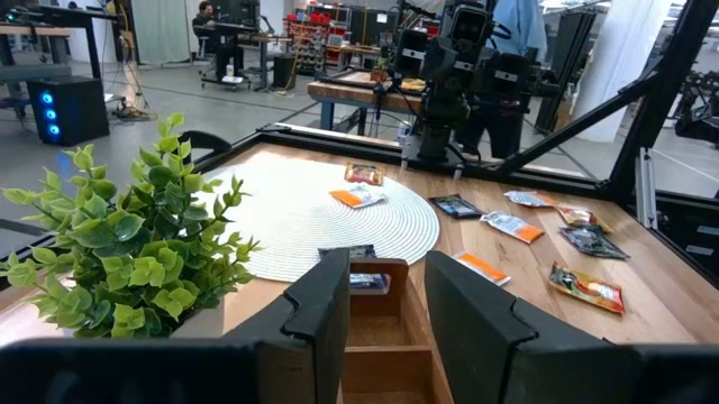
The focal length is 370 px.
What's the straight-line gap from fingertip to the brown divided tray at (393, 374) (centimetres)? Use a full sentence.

The distance from the fingertips to the brown divided tray at (393, 374) is 18.3 centimetres.

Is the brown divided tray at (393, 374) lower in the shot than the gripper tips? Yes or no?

Yes.

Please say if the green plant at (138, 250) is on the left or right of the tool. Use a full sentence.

Compared with the jaws, the green plant at (138, 250) is off to the left.

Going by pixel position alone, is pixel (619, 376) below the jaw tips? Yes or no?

Yes.

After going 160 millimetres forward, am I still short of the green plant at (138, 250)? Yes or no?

No.

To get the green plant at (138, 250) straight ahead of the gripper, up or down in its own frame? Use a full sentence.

In the gripper frame, pointing straight at the green plant at (138, 250) requires the gripper to move down.

